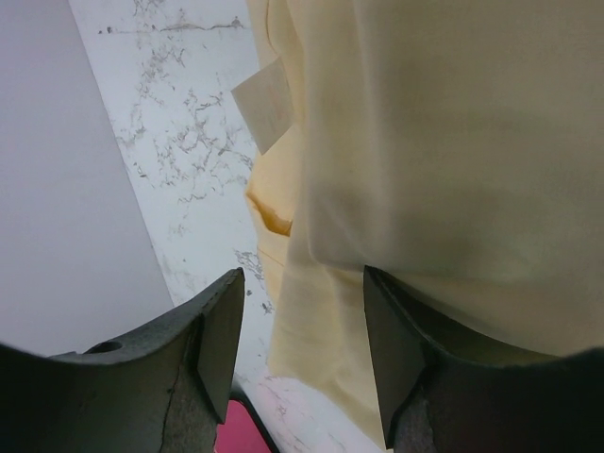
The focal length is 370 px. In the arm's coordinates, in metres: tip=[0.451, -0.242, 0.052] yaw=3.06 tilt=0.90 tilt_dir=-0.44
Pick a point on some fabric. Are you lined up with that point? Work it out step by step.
Fabric: pixel (439, 160)
Spot straight below the gripper: (315, 266)
Offset right in the picture: about 0.039 m
Offset up in the picture: about 0.056 m
Picture right, in the arm's axes = (cos(yaw), sin(yaw)) = (cos(3.06), sin(3.06)) = (-0.997, 0.082)
Picture up, in the arm's axes = (-sin(yaw), cos(yaw)) = (-0.082, -0.997)
Move = offset right * picture right + offset up * picture up = 0.039 * (-0.997, 0.082) + 0.056 * (-0.082, -0.997) = (-0.043, -0.053) m
New position = tip + move = (0.451, -0.242) + (-0.043, -0.053) = (0.408, -0.295) m
Distance to move = sqrt((-0.043)^2 + (-0.053)^2) = 0.068 m
Lined up (within 0.02 m)? 0.068 >= 0.02, so no
